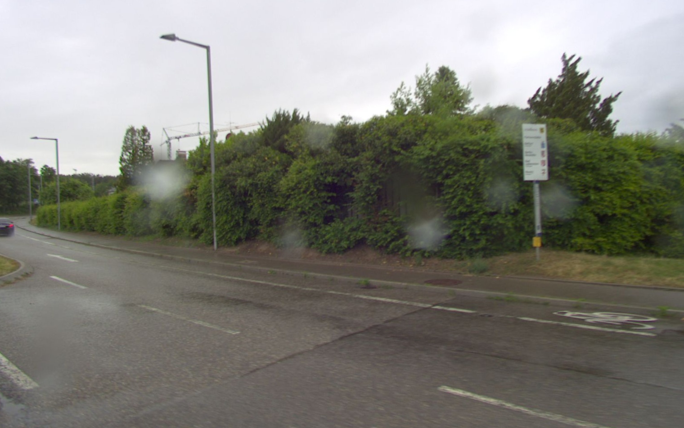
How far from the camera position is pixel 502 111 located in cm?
1237

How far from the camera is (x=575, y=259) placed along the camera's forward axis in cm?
964

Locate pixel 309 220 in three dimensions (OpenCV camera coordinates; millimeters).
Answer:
(-1056, 192, 14427)

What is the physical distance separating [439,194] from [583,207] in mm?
3456

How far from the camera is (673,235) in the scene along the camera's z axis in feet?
42.7

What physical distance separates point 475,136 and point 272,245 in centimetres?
806

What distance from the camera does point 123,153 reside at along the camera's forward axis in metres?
31.8

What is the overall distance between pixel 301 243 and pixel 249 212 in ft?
11.2

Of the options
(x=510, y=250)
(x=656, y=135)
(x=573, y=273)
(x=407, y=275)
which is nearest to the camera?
(x=573, y=273)

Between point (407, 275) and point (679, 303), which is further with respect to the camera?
point (407, 275)

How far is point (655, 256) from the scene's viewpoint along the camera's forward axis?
467 inches

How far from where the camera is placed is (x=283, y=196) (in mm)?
15099

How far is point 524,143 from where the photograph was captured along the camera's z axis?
32.2ft

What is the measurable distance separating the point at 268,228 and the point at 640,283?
11456 millimetres

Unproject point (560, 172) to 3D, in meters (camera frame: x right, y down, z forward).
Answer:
(5.10, -0.93, 10.57)

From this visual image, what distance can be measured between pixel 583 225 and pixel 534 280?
2923 millimetres

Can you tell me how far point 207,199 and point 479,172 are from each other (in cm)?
1190

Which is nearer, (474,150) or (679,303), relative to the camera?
(679,303)

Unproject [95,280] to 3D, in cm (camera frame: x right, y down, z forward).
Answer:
(-623, 163, 1126)

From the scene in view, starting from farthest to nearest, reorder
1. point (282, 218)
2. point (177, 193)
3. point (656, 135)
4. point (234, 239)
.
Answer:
1. point (177, 193)
2. point (234, 239)
3. point (282, 218)
4. point (656, 135)

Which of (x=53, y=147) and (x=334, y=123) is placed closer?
(x=334, y=123)

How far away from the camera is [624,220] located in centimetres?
1146

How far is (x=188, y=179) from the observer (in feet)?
74.8
